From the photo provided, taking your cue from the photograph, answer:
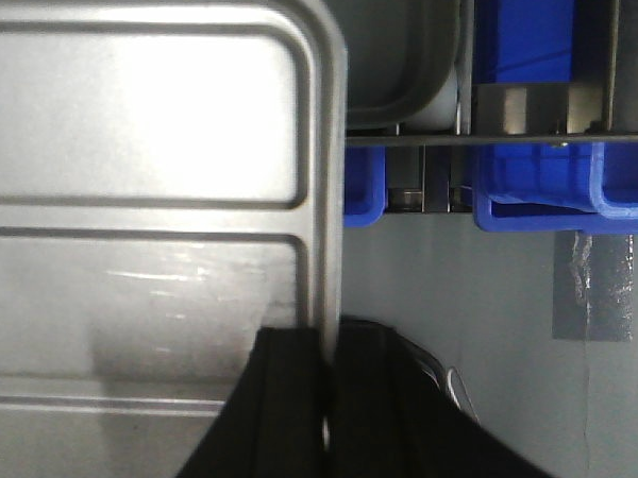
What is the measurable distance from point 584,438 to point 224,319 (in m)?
1.167

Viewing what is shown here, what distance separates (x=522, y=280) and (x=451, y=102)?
0.861 metres

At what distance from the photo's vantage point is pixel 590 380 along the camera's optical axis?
41.65 inches

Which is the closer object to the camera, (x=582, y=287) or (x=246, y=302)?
(x=246, y=302)

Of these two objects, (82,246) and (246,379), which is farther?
(82,246)

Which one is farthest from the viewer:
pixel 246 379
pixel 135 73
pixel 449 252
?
pixel 449 252

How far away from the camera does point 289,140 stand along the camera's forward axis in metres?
0.115

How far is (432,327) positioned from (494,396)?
0.623ft

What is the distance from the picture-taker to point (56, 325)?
0.126 m

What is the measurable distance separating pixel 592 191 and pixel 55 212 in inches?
18.46

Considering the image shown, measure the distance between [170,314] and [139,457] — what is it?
0.133 feet

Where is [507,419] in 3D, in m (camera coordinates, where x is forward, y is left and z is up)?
(1.070, -0.377, -0.361)

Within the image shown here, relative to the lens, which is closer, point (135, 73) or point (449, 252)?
point (135, 73)

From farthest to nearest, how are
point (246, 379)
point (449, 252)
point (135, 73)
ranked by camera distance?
1. point (449, 252)
2. point (135, 73)
3. point (246, 379)

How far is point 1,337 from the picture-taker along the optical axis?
12.8cm

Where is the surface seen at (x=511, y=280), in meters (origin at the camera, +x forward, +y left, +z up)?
(1.032, -0.376, -0.082)

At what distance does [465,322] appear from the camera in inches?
41.08

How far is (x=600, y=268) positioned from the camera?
102.4 cm

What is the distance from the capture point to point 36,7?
0.371 feet

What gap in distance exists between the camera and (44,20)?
114mm

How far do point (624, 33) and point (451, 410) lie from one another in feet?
0.724

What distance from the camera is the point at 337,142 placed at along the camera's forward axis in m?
0.115

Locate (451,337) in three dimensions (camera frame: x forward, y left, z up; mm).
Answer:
(1051, -263, -195)
